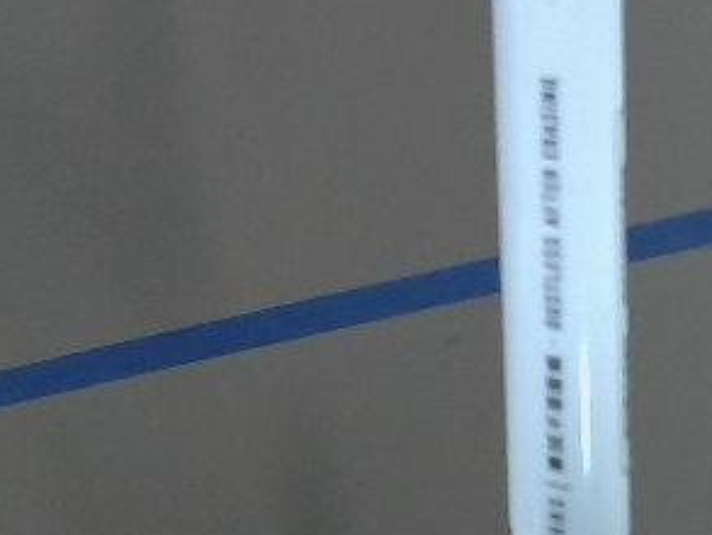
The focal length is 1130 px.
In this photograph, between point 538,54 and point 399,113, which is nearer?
point 538,54

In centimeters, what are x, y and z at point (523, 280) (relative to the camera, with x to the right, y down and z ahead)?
(1.9, 0.2, 12.4)

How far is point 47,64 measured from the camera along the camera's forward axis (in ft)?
1.010

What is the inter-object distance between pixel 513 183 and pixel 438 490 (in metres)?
0.198

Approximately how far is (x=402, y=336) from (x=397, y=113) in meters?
0.060

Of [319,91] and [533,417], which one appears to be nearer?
[533,417]

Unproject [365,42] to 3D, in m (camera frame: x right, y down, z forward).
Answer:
(0.003, -0.059, 0.296)

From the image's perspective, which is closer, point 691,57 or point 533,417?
point 533,417

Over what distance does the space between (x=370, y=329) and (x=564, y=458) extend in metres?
0.181

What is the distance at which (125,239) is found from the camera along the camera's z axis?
31.1 centimetres

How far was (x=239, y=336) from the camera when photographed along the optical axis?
0.310m

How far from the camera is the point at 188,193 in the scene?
30.7cm

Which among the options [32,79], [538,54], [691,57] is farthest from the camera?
[32,79]

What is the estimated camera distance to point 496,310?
297 mm

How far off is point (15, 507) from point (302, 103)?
136 millimetres

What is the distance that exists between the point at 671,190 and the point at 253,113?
0.112 metres

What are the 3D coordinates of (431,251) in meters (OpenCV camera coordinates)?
(0.020, -0.004, 0.301)

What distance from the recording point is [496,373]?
0.991ft

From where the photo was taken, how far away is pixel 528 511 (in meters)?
0.129

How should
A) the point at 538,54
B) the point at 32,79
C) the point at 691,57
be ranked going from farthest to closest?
the point at 32,79
the point at 691,57
the point at 538,54

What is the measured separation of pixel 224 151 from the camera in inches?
12.00

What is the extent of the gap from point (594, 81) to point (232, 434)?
215 mm

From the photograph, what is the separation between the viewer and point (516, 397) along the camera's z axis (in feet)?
0.419
